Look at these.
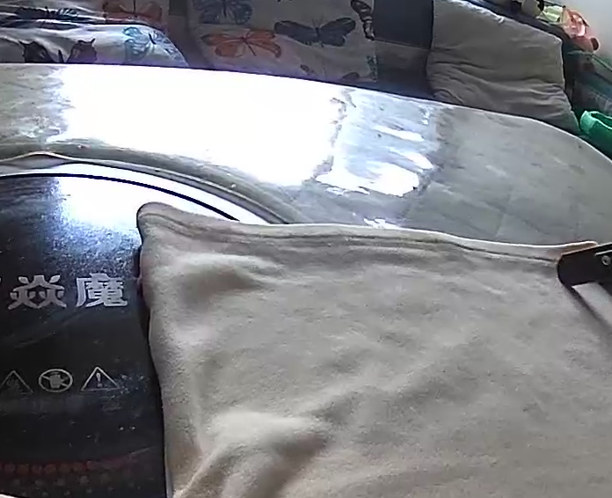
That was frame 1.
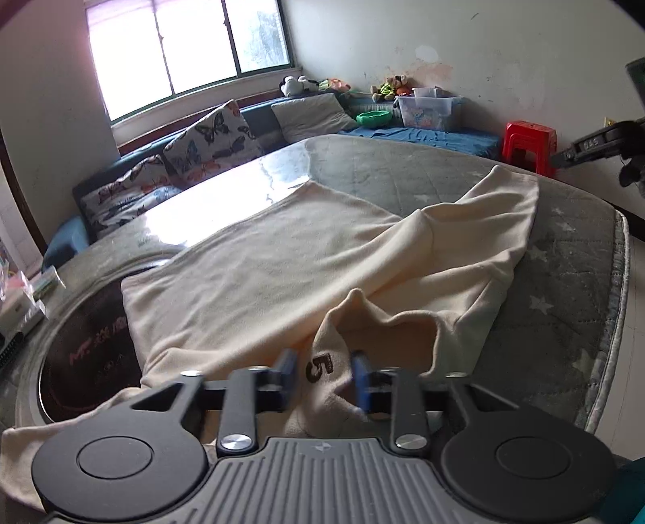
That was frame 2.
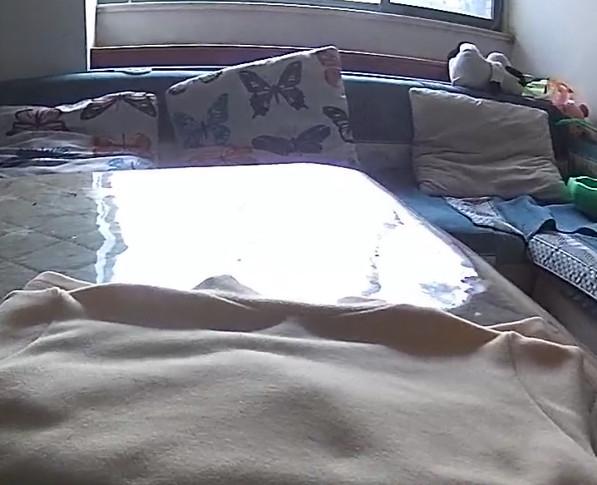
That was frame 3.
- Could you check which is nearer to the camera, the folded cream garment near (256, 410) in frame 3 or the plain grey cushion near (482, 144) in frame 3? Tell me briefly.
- The folded cream garment, by the look of it.
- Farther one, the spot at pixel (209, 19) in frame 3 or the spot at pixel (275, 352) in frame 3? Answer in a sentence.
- The spot at pixel (209, 19) in frame 3 is the farther one.
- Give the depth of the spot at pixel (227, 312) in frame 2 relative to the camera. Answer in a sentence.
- It's about 238 mm away.
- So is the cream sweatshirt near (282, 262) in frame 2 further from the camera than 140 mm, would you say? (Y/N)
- Y
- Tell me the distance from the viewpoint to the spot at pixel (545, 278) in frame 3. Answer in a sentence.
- I'd say 1698 mm.
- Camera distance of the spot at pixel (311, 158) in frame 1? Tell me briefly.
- Depth: 439 mm.
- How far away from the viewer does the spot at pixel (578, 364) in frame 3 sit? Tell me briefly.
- 253 mm, roughly.
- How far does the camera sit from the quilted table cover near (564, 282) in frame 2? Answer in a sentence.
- Its depth is about 196 mm.
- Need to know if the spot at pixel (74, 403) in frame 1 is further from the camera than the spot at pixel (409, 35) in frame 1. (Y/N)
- N
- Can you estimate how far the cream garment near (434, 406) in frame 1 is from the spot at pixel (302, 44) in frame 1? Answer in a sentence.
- The distance is about 1861 mm.
